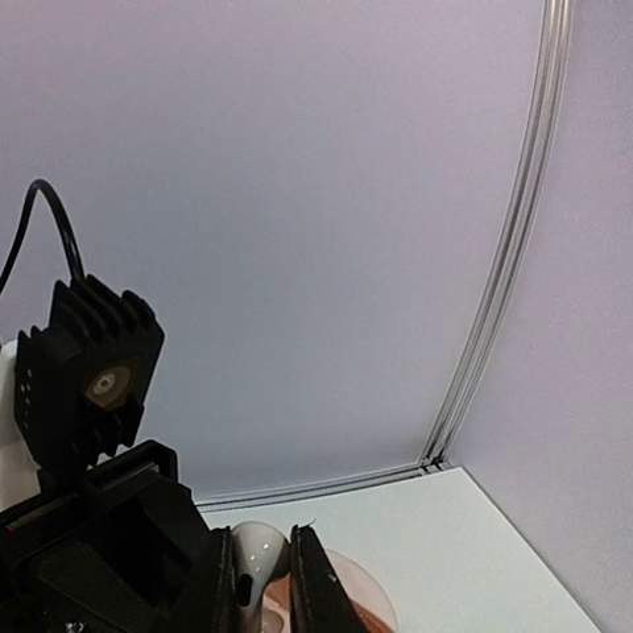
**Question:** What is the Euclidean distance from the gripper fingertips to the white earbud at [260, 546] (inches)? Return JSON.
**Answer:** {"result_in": 0.3}

